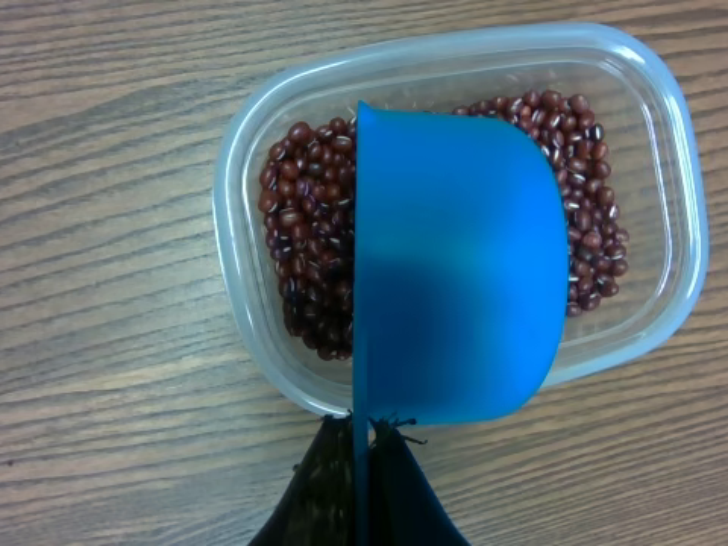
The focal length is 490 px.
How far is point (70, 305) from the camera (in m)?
0.210
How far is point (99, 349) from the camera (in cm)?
21.2
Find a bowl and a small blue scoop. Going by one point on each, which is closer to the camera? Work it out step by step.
Bowl: at (434, 73), depth: about 15.4 cm
Small blue scoop: at (461, 244), depth: about 9.4 cm
Depths: 9.4 < 15.4
Closer: small blue scoop
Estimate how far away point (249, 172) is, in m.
0.149
